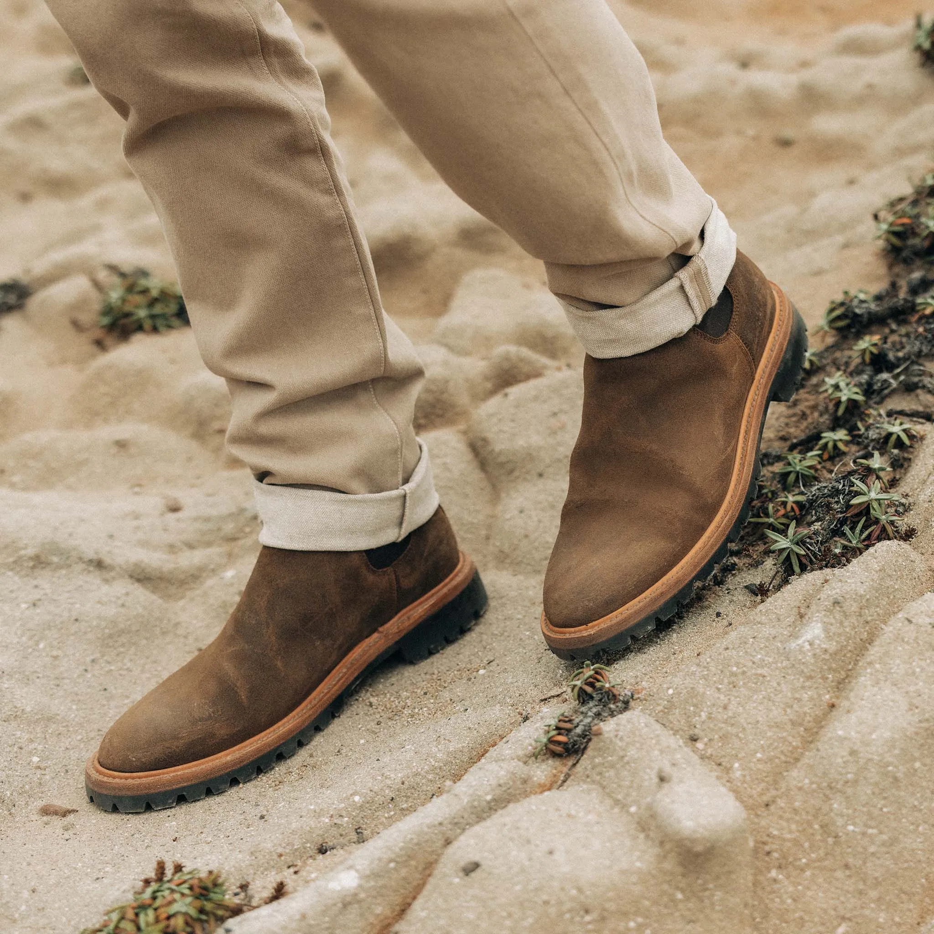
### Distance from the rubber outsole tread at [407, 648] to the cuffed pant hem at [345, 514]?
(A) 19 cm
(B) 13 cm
(B)

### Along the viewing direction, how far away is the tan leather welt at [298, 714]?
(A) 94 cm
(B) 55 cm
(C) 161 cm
(A)

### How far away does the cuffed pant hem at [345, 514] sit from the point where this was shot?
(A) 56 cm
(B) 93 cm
(B)

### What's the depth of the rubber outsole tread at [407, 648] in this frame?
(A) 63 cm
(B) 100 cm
(B)

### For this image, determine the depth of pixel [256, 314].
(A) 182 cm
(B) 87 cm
(B)

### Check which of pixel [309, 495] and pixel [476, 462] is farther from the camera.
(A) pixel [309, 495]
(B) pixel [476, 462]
(B)

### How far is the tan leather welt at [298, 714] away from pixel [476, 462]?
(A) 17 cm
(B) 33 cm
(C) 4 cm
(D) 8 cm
(B)

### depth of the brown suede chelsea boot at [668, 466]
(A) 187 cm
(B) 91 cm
(B)

